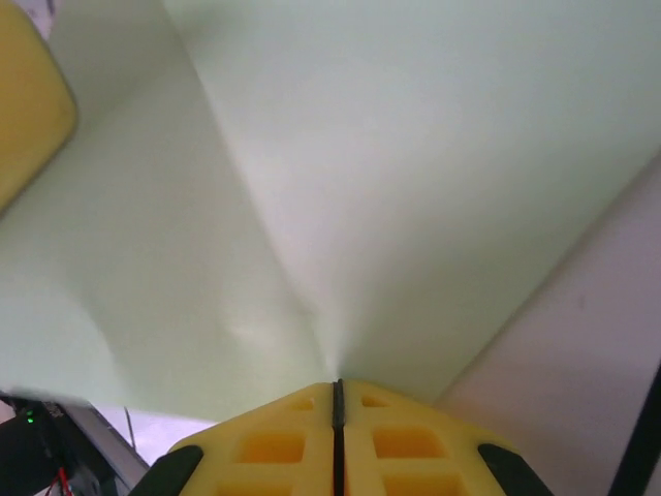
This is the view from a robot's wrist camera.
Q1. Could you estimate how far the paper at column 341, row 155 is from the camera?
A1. Approx. 8.5 centimeters.

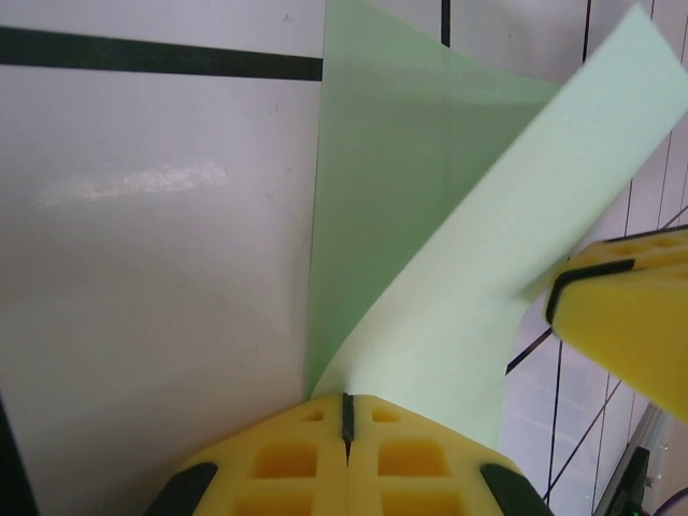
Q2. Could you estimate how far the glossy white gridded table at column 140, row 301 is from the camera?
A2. Approx. 6.1 centimeters.

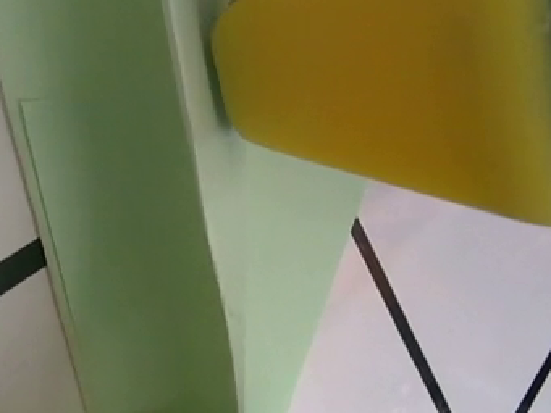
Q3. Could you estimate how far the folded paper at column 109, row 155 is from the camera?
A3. Approx. 9.4 centimeters.

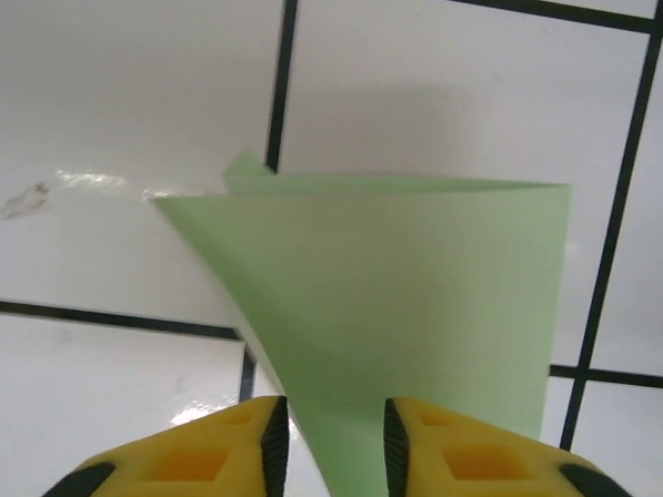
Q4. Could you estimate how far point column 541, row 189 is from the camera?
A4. Approx. 12.3 centimeters.

